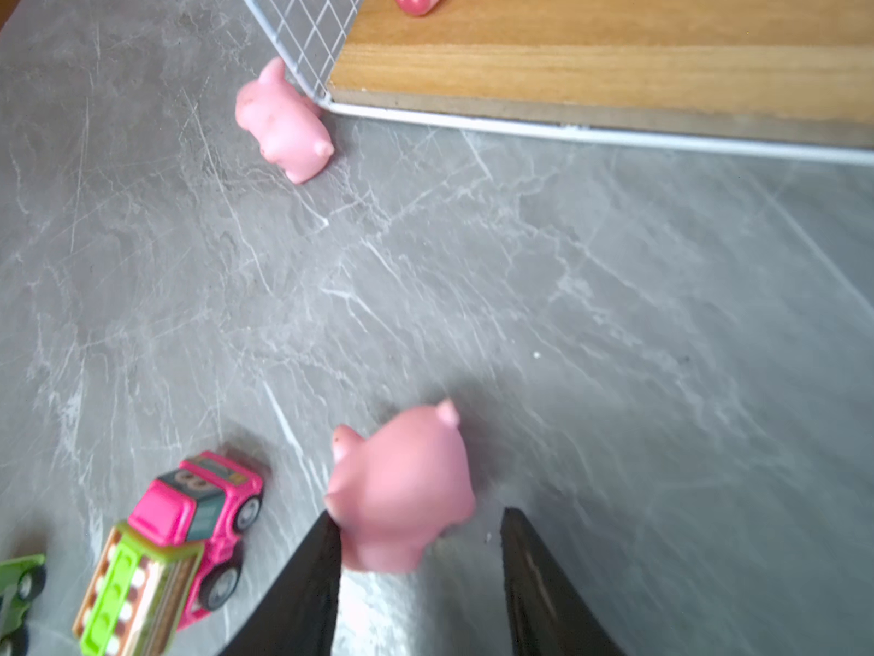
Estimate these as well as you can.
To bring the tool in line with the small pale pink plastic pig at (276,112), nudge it left.
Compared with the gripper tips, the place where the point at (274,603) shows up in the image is lower.
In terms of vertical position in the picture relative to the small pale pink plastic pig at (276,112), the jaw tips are further down.
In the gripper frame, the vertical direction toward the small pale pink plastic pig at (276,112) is up.
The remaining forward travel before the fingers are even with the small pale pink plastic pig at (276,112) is 9.9 cm.
